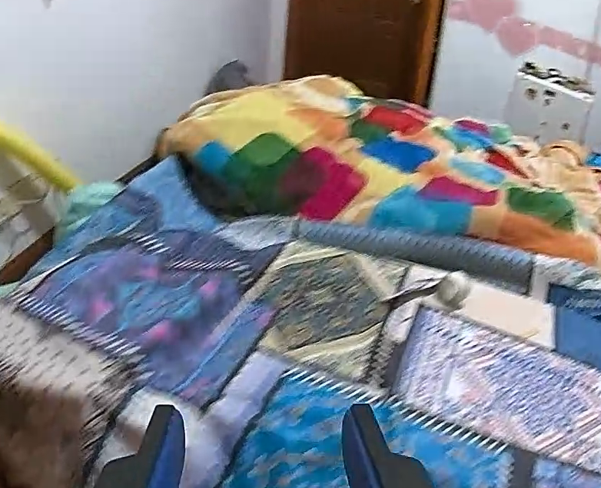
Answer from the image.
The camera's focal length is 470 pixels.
the grey hose at (419, 249) depth value ... 727 mm
the colourful patchwork quilt at (419, 166) depth value ... 914 mm
pixel (533, 328) depth value ... 553 mm
